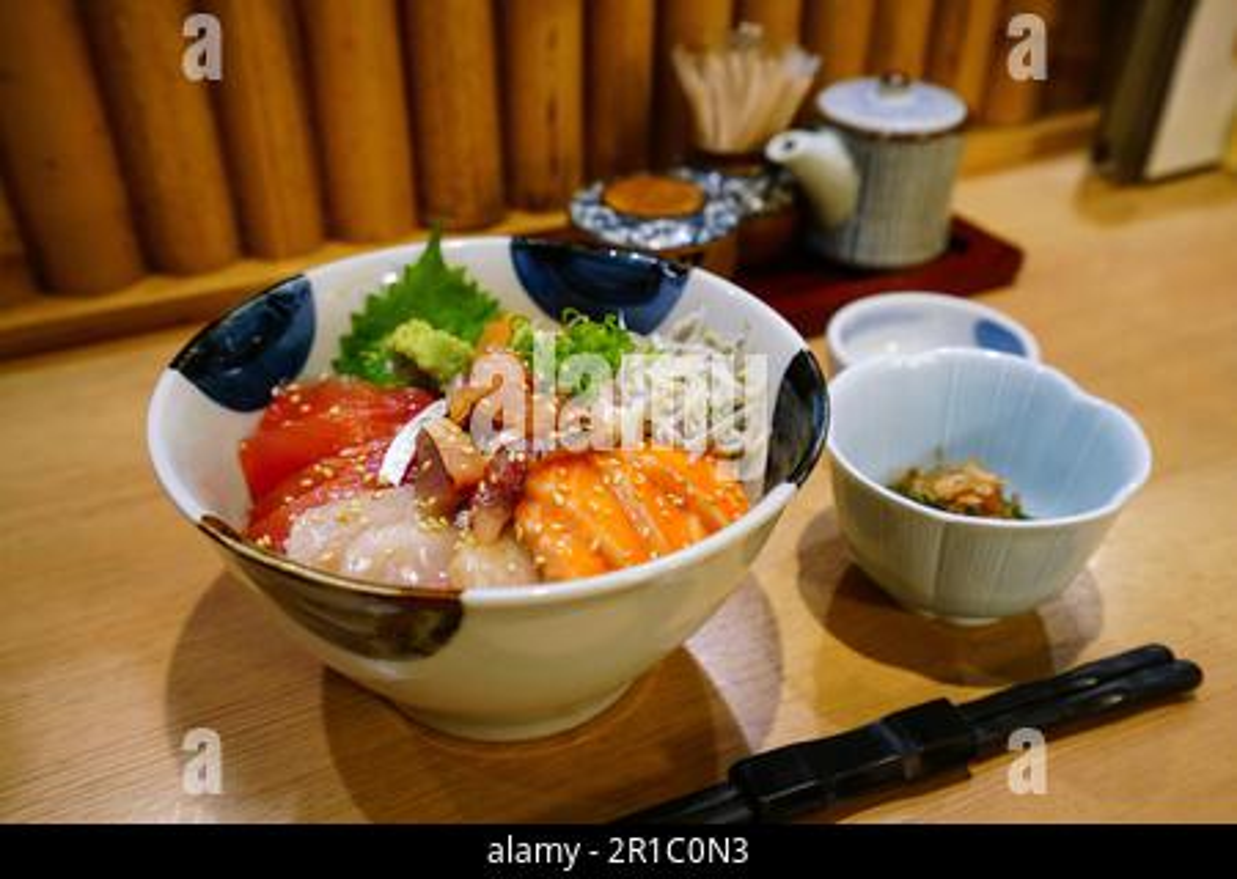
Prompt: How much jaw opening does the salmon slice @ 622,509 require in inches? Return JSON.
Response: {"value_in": 1.1}

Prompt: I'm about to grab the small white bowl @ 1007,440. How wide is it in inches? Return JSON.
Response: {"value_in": 3.6}

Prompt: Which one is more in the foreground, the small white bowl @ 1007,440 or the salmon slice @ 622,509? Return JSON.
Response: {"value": "salmon slice"}

